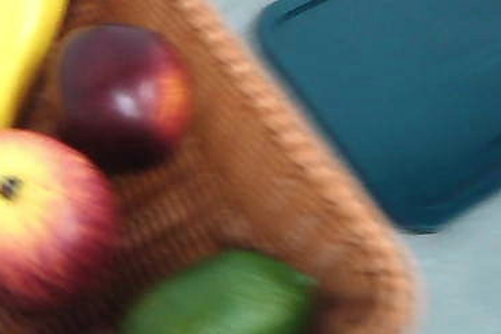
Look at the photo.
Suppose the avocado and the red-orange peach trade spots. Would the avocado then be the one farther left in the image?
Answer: yes
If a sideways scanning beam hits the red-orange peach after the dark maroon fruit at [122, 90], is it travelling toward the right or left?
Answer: left
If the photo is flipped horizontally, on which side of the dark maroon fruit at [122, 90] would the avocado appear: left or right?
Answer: left
